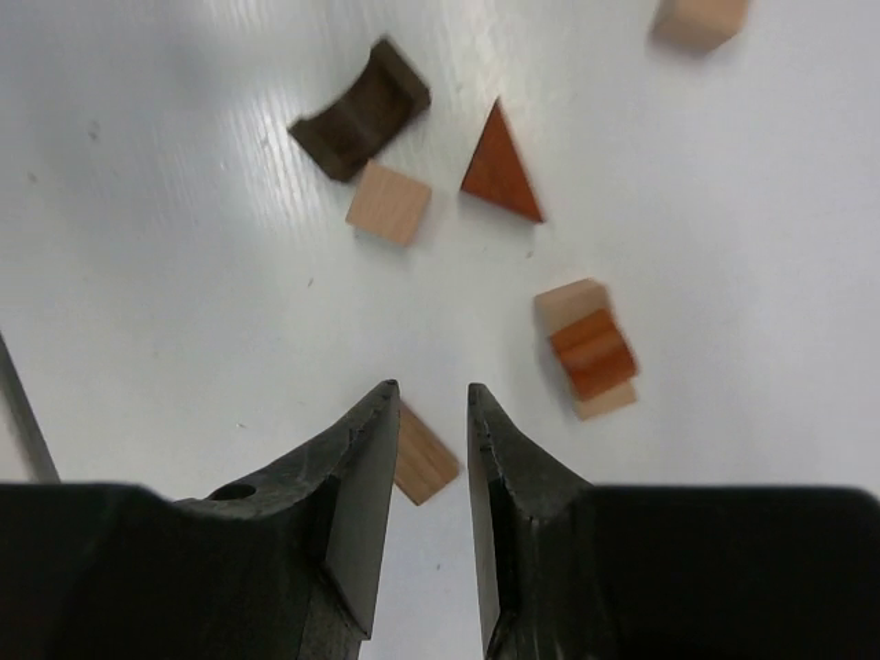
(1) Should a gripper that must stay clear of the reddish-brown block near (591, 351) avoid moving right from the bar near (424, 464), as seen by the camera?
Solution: yes
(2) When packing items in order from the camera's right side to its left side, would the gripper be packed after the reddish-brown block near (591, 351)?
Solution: yes
